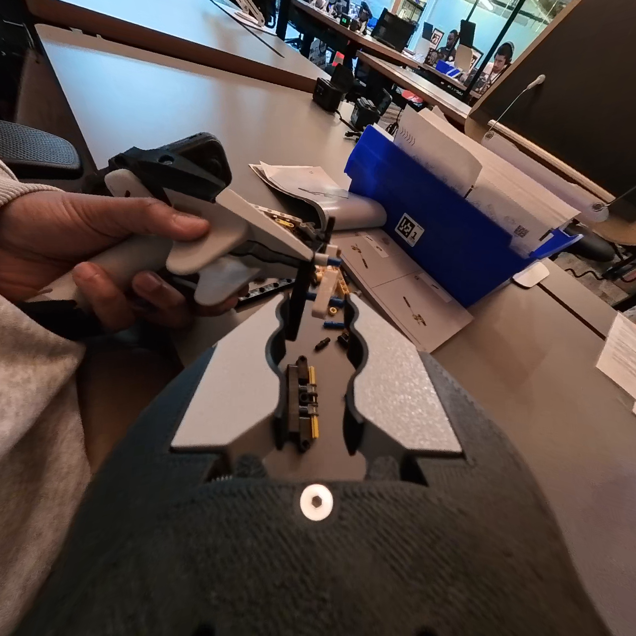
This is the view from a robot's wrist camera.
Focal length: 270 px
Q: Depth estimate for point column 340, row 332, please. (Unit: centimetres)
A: 25.9 cm
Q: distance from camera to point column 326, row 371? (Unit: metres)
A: 0.226 m
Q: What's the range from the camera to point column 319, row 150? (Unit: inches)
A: 20.9 in
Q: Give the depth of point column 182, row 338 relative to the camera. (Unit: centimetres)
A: 20.1 cm
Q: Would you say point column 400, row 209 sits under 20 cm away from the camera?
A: nope
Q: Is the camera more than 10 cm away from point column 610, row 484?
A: yep
